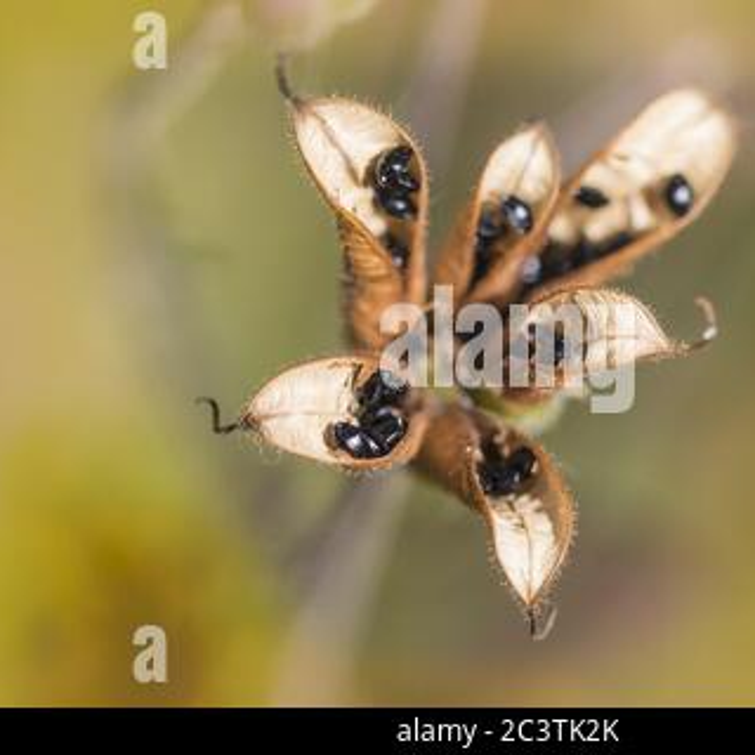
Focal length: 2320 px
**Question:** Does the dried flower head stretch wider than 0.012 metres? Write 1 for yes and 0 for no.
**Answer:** 1

